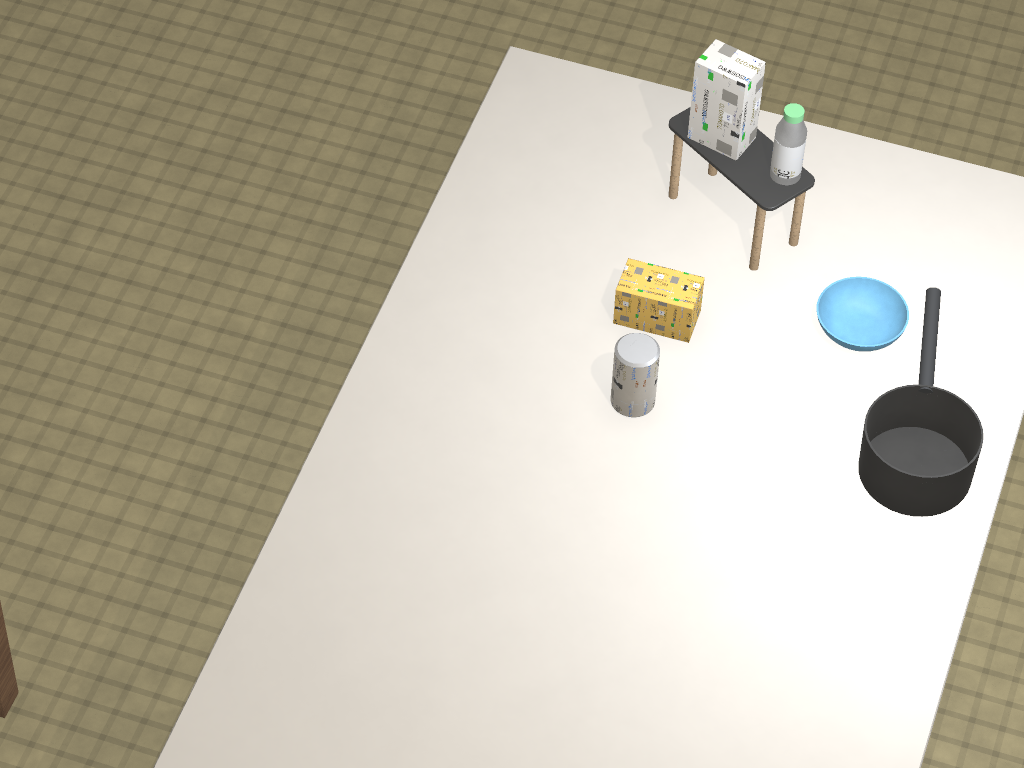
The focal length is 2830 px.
[INFO] depth to the point at <667, 634>: 392 centimetres
[INFO] the can at <635, 374> camera range: 408 centimetres
[INFO] depth offset the point at <1014, 110> relative to the bottle at <789, 146>: 132 centimetres
[INFO] distance between the point at <363, 615> and the bottle at <789, 146>: 95 centimetres
[INFO] distance camera to the point at <996, 206>: 445 centimetres
